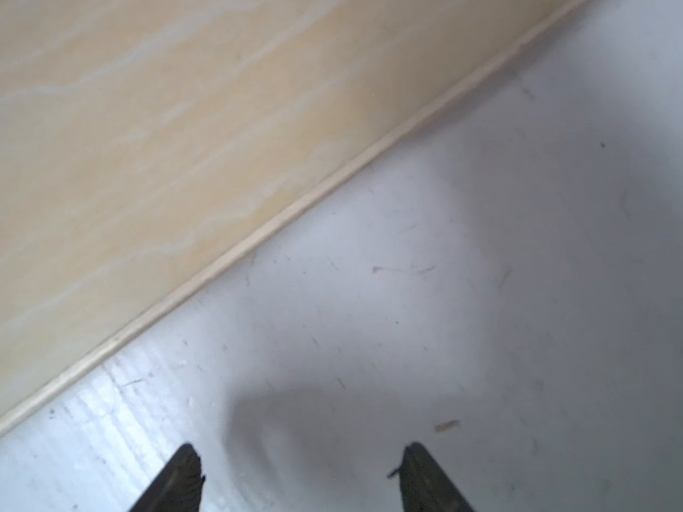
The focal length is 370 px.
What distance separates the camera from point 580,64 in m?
0.131

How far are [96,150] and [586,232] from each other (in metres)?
0.152

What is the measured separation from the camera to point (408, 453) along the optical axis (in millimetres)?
93

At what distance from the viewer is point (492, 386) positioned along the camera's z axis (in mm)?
123

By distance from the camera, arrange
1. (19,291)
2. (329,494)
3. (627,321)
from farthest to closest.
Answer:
(627,321)
(329,494)
(19,291)

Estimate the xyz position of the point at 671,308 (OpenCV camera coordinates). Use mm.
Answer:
(109, 16, 136)

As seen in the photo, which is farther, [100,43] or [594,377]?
[594,377]

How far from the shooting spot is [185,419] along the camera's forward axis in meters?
0.105

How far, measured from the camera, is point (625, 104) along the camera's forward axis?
134mm

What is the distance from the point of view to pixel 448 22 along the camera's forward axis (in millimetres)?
112

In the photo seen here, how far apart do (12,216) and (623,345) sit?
188mm

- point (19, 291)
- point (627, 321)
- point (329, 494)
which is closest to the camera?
point (19, 291)

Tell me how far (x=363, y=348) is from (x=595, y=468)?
8.5cm

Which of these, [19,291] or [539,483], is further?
[539,483]

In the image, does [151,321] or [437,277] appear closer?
[151,321]

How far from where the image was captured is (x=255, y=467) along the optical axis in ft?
0.356

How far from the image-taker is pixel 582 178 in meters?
0.131

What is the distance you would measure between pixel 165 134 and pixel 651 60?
6.33 inches

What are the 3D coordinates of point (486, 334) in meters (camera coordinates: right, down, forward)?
(0.045, 0.023, 0.123)

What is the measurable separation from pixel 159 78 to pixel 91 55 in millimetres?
19

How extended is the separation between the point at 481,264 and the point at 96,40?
5.06 inches

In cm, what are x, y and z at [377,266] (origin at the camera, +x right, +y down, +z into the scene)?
(1.0, 0.3, 11.7)

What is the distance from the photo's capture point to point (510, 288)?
125mm
